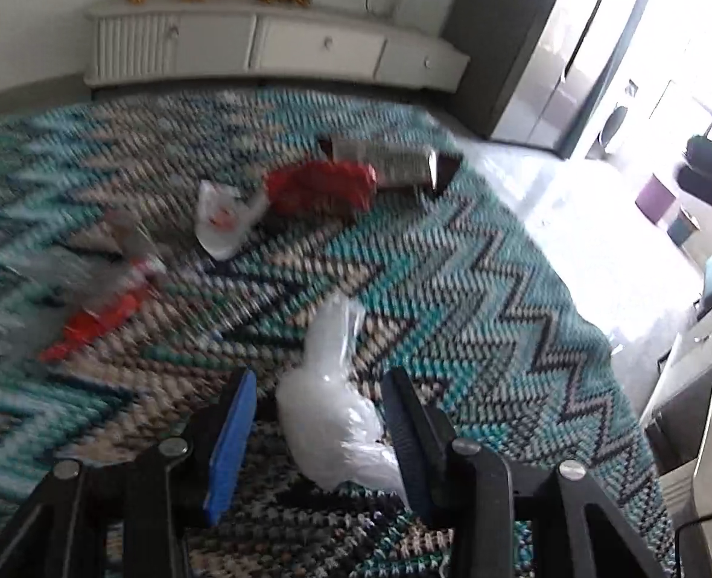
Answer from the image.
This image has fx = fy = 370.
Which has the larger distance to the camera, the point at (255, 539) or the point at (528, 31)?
the point at (528, 31)

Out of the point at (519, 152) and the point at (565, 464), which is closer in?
the point at (565, 464)

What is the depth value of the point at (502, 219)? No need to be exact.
about 31 cm

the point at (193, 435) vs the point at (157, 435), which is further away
the point at (157, 435)

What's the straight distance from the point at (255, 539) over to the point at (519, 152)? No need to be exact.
about 226 cm

